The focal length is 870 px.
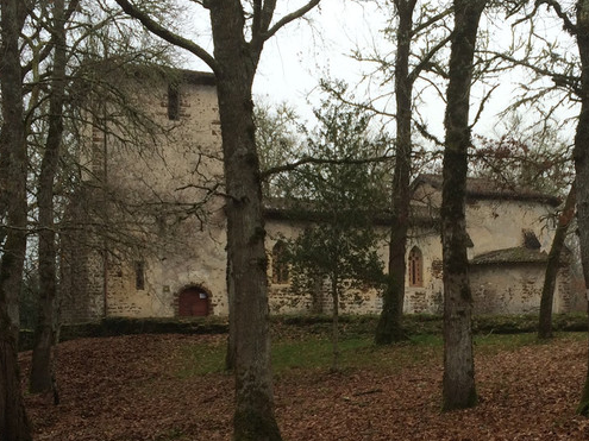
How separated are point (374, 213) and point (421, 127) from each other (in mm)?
7550

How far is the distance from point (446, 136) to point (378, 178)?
24.4 ft

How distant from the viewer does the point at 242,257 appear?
11.3 metres

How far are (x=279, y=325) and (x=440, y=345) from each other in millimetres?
6966

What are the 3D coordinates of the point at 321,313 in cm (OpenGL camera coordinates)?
(96, -322, -2993)

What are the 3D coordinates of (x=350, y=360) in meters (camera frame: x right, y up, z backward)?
(1.41, -3.54, -21.65)

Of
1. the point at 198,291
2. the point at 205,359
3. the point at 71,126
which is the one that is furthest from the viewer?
the point at 198,291

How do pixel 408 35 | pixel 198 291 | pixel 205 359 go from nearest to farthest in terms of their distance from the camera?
pixel 408 35 < pixel 205 359 < pixel 198 291

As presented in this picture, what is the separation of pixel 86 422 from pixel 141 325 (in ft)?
39.1

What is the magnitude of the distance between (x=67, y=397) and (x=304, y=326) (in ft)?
28.8

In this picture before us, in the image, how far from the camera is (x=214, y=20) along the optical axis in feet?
38.6

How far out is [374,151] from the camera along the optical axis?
64.7 feet

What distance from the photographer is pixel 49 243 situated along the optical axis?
1862 cm

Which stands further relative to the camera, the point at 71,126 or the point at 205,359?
the point at 205,359

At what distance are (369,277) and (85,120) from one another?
7867 millimetres

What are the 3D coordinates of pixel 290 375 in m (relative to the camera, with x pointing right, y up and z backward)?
(-0.08, -3.77, -21.04)

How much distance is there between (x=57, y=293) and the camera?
70.6ft

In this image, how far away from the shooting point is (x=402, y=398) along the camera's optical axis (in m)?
15.5

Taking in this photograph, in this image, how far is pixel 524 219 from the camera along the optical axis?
1603 inches

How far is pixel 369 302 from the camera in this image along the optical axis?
1426 inches

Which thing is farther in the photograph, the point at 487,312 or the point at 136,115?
the point at 487,312

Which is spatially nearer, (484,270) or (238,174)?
(238,174)

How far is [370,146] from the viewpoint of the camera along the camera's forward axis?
19737 mm
